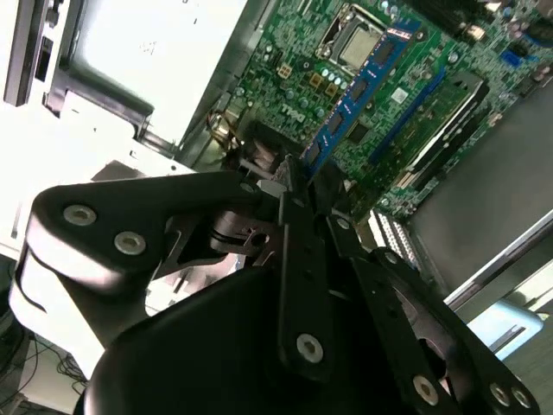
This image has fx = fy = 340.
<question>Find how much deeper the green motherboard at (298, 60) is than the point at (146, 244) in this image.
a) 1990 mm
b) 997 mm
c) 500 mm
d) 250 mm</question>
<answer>d)</answer>
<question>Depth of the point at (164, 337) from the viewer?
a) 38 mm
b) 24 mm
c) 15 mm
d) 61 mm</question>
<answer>d)</answer>
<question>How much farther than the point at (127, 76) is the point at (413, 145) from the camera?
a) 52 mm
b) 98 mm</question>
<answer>b)</answer>
